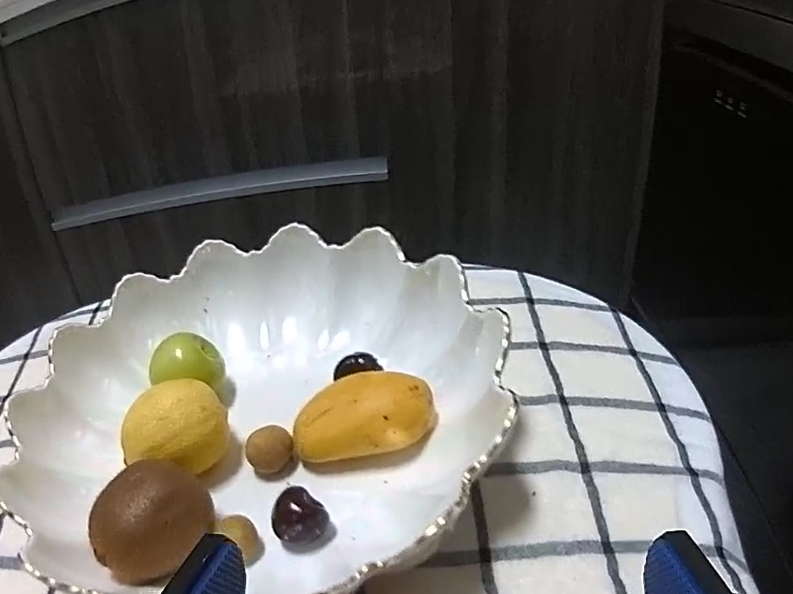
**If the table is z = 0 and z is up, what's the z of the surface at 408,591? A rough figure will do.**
~0cm

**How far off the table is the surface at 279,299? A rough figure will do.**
~3cm

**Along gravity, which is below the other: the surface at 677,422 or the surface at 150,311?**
the surface at 677,422

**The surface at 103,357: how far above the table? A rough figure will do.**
~4cm

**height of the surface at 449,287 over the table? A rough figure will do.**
~6cm

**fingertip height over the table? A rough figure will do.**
~13cm

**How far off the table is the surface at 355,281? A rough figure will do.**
~5cm

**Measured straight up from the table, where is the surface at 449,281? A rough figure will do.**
~7cm

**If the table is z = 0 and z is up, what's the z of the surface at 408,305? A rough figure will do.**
~4cm

